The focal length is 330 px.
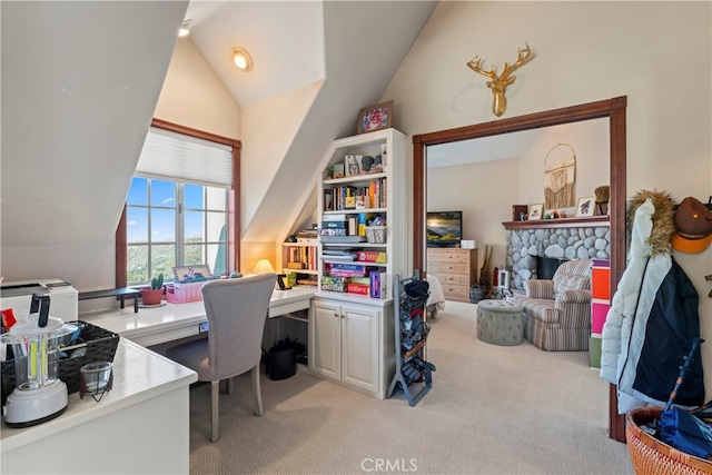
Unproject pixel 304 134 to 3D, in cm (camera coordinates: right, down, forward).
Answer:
(-42, -83, 266)

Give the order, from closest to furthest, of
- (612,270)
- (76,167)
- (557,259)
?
(76,167) < (612,270) < (557,259)

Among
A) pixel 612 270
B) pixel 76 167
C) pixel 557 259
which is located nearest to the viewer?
pixel 76 167

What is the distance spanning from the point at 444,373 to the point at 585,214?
11.3ft

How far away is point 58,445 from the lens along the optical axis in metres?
0.89

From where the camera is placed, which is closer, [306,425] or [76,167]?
[76,167]

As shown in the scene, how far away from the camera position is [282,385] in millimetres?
2803

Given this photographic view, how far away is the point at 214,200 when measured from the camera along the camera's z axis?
3068 millimetres

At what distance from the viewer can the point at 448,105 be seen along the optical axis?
262 centimetres

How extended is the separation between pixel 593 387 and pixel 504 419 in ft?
3.62

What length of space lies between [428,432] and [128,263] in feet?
8.14

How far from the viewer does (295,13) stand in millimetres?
2174

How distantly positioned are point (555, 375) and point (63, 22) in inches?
160

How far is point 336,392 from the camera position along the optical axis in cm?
269

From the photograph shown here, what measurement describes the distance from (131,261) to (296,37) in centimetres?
206

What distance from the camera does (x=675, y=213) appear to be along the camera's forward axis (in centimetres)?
185

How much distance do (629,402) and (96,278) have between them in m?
3.47

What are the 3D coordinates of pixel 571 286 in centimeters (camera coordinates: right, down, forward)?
(262, 60, 403)

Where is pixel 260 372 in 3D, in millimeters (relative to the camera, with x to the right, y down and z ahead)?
(-897, 1270, 3117)

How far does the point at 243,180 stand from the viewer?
3.09 meters

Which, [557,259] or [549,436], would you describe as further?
[557,259]

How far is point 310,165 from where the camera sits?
296 centimetres

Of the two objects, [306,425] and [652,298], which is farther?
[306,425]
